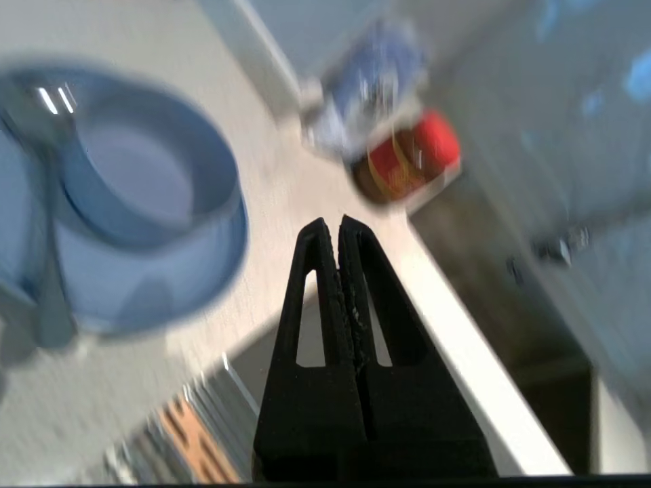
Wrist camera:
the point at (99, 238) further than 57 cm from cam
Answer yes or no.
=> no
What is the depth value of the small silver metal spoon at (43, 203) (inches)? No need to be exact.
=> 10 in
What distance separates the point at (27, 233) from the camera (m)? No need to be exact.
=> 0.25 m
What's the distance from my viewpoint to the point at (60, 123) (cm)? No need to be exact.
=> 27 cm
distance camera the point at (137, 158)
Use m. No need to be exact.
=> 0.32 m
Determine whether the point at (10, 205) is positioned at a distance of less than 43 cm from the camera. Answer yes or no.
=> yes
